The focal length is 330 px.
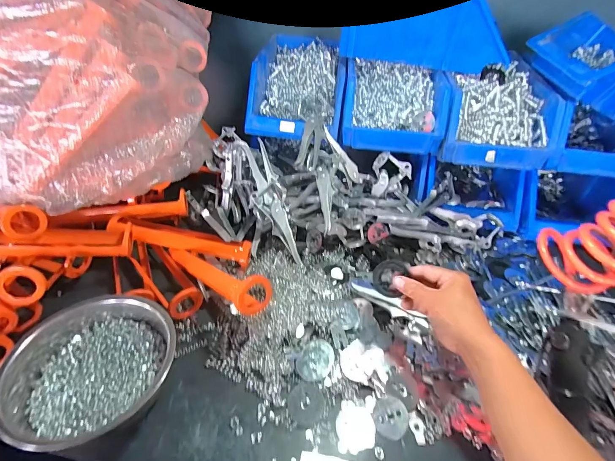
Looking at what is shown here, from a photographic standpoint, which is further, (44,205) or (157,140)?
(157,140)

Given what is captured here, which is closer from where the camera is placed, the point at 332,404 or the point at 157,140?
the point at 332,404

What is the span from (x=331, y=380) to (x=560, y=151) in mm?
590

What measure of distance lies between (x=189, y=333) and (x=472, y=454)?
40.8 cm

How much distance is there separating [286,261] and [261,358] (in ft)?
0.58

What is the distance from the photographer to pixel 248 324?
496 mm

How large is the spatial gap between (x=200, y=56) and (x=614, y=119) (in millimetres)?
813

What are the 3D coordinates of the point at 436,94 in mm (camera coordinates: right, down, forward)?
(258, -273, 667)

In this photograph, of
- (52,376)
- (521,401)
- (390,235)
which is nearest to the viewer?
(521,401)

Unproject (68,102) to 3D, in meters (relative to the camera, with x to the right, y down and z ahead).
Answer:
(-0.343, -0.183, 0.478)

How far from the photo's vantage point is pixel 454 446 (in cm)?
41.1

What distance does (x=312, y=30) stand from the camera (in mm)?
879

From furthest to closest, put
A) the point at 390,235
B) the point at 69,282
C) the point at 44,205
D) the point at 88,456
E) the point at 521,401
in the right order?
1. the point at 390,235
2. the point at 69,282
3. the point at 44,205
4. the point at 88,456
5. the point at 521,401

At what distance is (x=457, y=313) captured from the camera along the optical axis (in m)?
0.37

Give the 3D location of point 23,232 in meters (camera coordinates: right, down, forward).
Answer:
(-0.420, 0.003, 0.492)

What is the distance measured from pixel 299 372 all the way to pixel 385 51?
2.081 ft

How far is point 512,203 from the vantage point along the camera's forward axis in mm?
734

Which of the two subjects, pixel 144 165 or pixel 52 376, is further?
pixel 144 165

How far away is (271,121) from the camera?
27.58 inches

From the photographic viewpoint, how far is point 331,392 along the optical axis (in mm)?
442

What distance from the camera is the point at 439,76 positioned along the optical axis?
2.247 feet

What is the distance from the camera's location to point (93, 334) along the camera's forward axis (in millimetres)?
461

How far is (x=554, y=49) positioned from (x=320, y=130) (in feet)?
1.43
